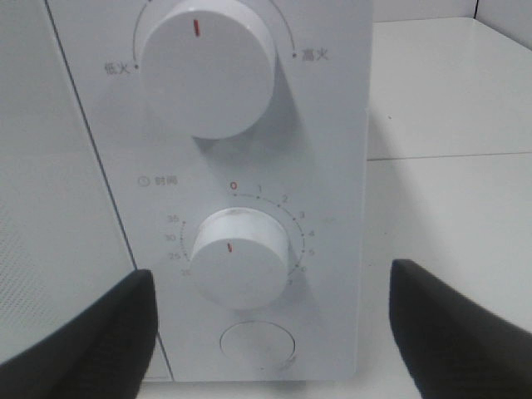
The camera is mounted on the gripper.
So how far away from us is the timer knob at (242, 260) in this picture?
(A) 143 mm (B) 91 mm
A
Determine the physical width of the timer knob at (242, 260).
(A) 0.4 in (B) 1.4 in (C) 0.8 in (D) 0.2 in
B
